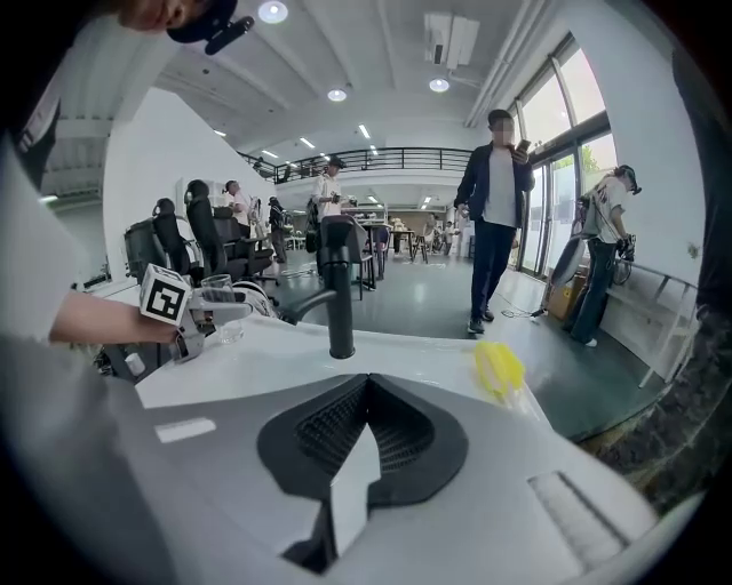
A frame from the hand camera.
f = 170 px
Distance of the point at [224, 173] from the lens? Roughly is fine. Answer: 8 ft
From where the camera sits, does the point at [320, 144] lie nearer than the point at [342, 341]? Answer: No
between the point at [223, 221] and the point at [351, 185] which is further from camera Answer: The point at [351, 185]
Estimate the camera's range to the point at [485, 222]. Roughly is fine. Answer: 4 ft
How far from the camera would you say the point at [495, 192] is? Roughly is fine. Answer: 3 ft
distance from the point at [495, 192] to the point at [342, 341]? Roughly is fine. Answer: 5 ft
